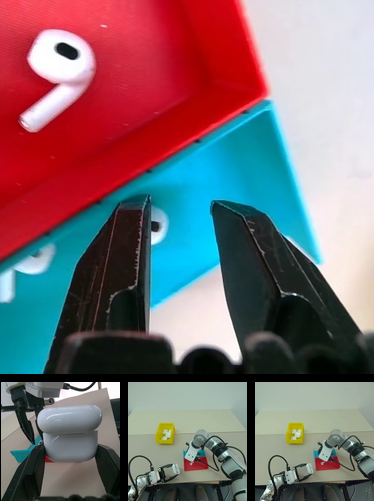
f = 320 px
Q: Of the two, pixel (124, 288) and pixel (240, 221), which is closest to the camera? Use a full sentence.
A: Between pixel (124, 288) and pixel (240, 221), the one closer to the camera is pixel (124, 288).
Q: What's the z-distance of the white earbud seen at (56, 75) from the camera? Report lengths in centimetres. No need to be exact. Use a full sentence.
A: Relative to the camera, the white earbud seen at (56, 75) sits at a depth of 9 cm.
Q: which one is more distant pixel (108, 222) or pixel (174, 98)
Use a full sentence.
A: Of pixel (108, 222) and pixel (174, 98), the one farther from the camera is pixel (174, 98).
